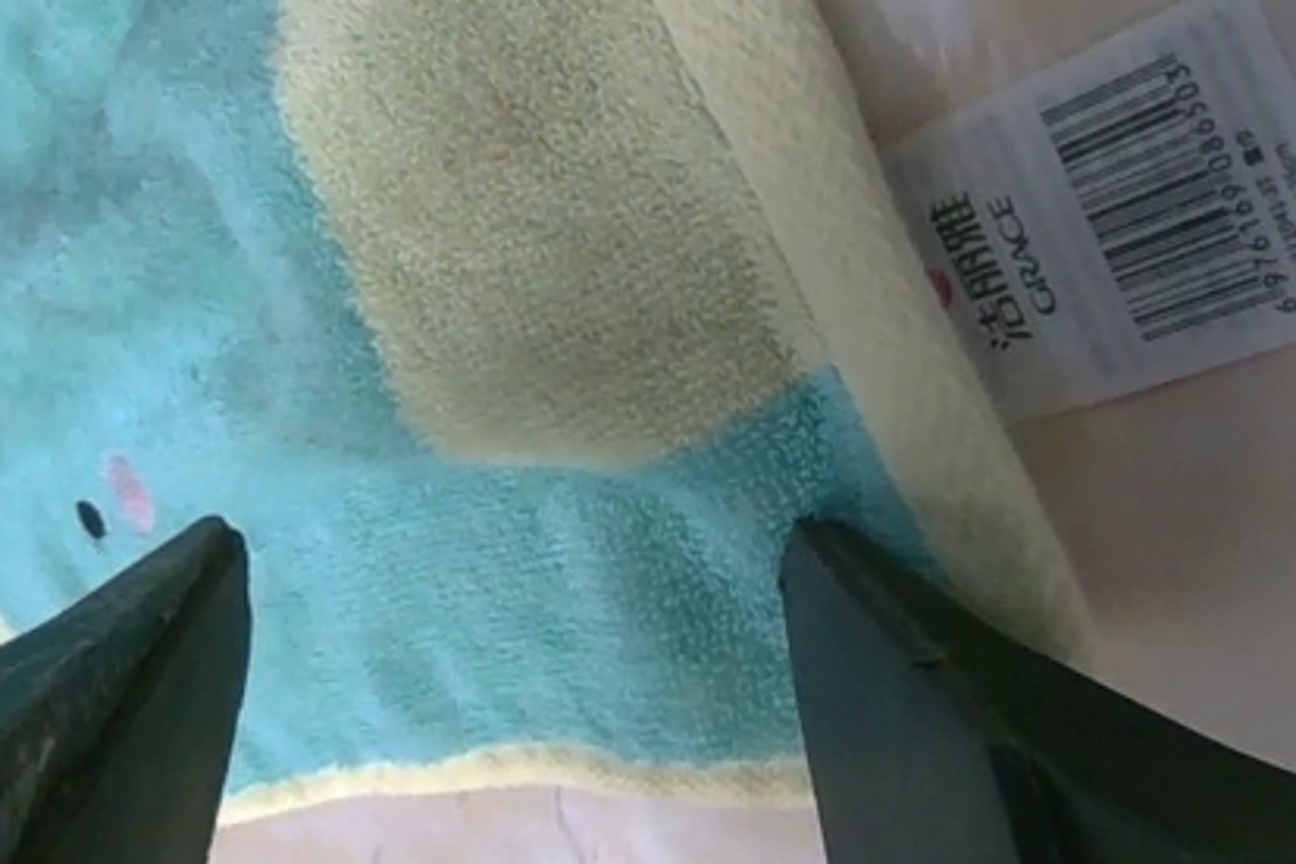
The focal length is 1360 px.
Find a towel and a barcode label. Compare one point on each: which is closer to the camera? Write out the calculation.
Towel: pixel (198, 136), depth ~ 17.5 cm
Barcode label: pixel (1141, 245), depth ~ 12.1 cm
Comparison: 12.1 < 17.5
Closer to the camera: barcode label
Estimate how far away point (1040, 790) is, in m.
0.078
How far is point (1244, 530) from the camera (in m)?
0.125
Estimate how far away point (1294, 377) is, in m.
0.117
